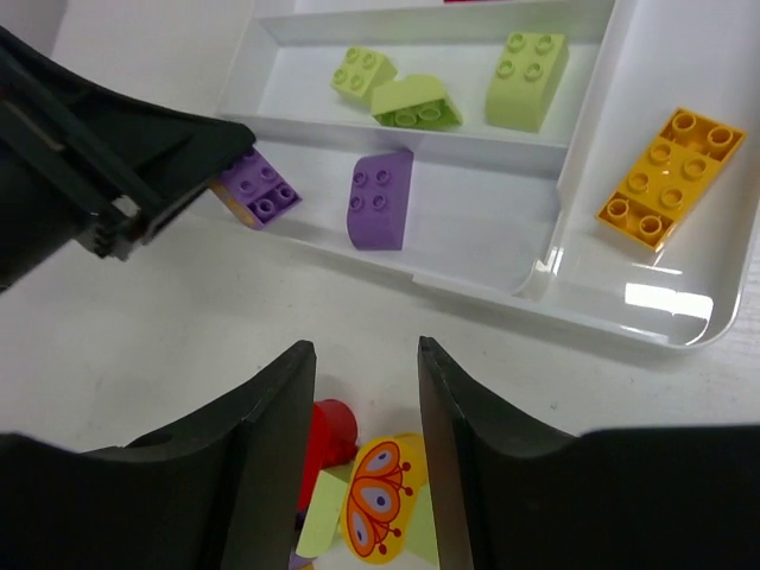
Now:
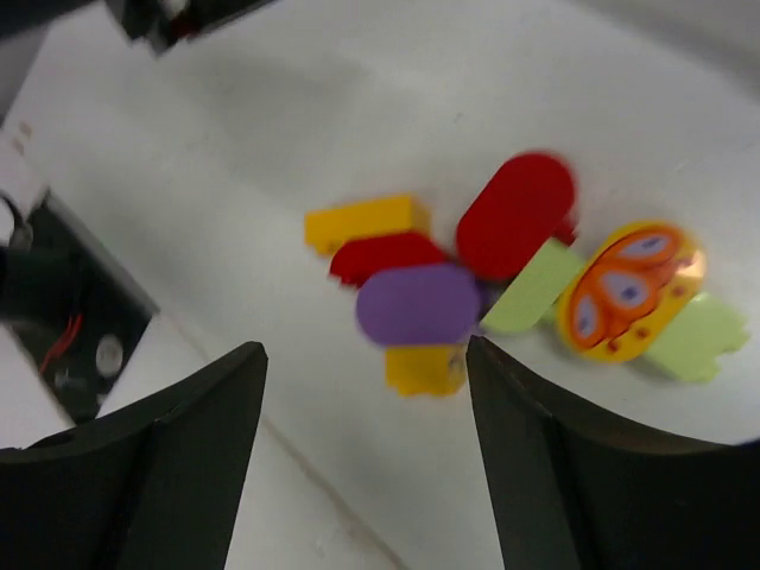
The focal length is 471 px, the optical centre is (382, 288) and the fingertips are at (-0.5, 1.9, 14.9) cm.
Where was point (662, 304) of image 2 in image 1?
[401, 505]
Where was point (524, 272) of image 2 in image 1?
[312, 502]
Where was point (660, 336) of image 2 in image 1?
[408, 531]
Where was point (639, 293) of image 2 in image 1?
[386, 500]
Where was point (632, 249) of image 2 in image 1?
[373, 465]
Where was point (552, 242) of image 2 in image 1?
[325, 472]
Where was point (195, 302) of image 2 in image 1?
out of view
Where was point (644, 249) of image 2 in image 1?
[379, 463]
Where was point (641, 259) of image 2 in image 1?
[380, 471]
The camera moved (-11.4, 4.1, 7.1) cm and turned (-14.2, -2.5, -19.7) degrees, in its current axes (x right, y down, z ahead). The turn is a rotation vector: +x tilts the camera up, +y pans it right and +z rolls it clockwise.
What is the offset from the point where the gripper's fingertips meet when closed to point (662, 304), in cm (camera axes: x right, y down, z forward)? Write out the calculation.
In image 1: (401, 505)
Lens distortion: small
Corrected for the turn = (401, 505) rotated by (14.2, 2.5, 19.7) degrees = (369, 375)
Parallax in x = 369 - 662 = -293 px
Pixels from centre = 369 - 382 = -13 px
Depth = (focal length * move right - pixels from centre * move ahead) / parallax = (471 * (-11.4) - (-13) * 7.1) / (-293) = (-5369.4 - (-92.3)) / (-293) = -5277.1 / (-293) = 18.0 cm
Right of the camera = (x - centre x) * depth / focal length = (662 - 382) * 18.0 / 471 = 10.7 cm
Down from the camera = (y - centre y) * depth / focal length = (304 - 288) * 18.0 / 471 = 0.6 cm
From the fingertips = (right, down, depth) - fingertips = (10.7, 0.6, 18.0) - (-0.5, 1.9, 14.9) = (11.2, -1.3, 3.1) cm
Between the fingers? no
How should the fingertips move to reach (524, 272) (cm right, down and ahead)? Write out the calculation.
In image 1: (312, 502)
Lens distortion: small
Corrected for the turn = (312, 502) rotated by (14.2, 2.5, 19.7) degrees = (293, 345)
Parallax in x = 293 - 524 = -231 px
Pixels from centre = 293 - 382 = -89 px
Depth = (focal length * move right - pixels from centre * move ahead) / parallax = (471 * (-11.4) - (-89) * 7.1) / (-231) = (-5369.4 - (-631.9)) / (-231) = -4737.5 / (-231) = 20.5 cm
Right of the camera = (x - centre x) * depth / focal length = (524 - 382) * 20.5 / 471 = 6.2 cm
Down from the camera = (y - centre y) * depth / focal length = (272 - 288) * 20.5 / 471 = -0.7 cm
From the fingertips = (right, down, depth) - fingertips = (6.2, -0.7, 20.5) - (-0.5, 1.9, 14.9) = (6.7, -2.6, 5.6) cm
Between the fingers? no
